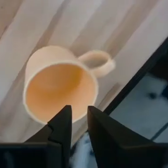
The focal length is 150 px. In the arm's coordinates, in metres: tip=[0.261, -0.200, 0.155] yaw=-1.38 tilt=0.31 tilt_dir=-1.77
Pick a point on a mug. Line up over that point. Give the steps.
Mug: at (61, 89)
Spot straight below the gripper: (45, 57)
Error right in the image ≈ 0.020 m
Error up in the image ≈ -0.054 m
Image right, in the arm's axes = (cos(yaw), sin(yaw)) = (cos(-1.38), sin(-1.38)) = (0.190, -0.982)
Image up, in the arm's axes = (-sin(yaw), cos(yaw)) = (0.982, 0.190)
Move = error right × image right + error up × image up = 0.020 × (0.190, -0.982) + (-0.054) × (0.982, 0.190) = (-0.049, -0.030) m
New position = tip + move = (0.261, -0.200) + (-0.049, -0.030) = (0.212, -0.230) m
Length of the move = √((-0.049)² + (-0.030)²) = 0.057 m
Lined up already (within 0.02 m)? 0.057 ≥ 0.02, so no
